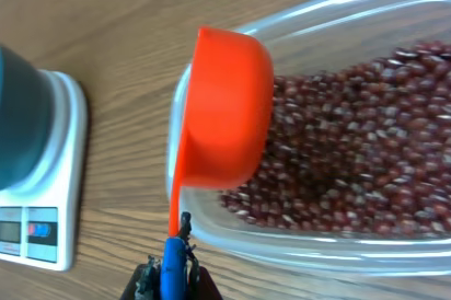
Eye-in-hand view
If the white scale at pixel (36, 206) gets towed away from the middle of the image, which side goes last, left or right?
right
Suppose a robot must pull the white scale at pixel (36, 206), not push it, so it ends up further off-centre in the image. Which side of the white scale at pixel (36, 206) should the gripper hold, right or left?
left
